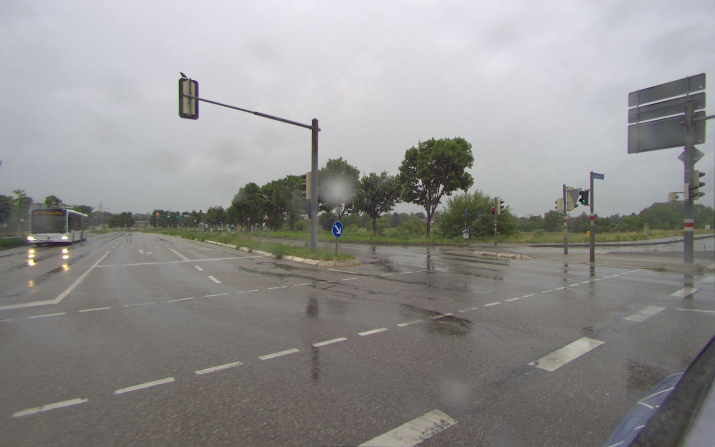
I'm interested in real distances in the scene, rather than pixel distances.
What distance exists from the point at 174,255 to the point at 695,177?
22112 millimetres

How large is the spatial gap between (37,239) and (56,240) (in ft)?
3.96

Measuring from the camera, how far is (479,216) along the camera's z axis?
126 feet

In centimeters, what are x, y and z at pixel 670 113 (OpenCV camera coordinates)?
(1270, -408, 1477)

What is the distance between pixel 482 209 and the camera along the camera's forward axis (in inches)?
1543

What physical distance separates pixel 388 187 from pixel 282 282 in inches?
1257

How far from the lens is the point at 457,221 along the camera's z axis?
4046cm

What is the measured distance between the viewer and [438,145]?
1353 inches

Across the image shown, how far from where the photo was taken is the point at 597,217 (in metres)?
14.4

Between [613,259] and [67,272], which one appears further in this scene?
[613,259]

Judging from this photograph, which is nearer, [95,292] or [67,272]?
[95,292]

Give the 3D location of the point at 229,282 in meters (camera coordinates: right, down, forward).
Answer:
(-3.13, 1.55, 9.37)

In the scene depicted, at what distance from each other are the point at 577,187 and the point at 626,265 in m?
6.52

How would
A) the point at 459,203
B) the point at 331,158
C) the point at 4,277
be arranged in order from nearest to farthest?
the point at 4,277 → the point at 459,203 → the point at 331,158

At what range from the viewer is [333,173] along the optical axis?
46.0m

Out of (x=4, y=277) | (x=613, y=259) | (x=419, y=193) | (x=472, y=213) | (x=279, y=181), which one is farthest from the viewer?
(x=279, y=181)

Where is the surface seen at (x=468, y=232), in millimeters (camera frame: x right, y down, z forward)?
(10369, 1108, 33132)

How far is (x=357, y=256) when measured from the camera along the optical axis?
16214 millimetres

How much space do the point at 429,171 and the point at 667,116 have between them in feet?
59.5

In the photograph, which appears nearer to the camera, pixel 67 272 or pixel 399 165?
pixel 67 272

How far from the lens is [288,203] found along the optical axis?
6581 cm

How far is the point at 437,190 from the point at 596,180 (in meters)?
21.9

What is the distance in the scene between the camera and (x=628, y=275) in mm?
10192
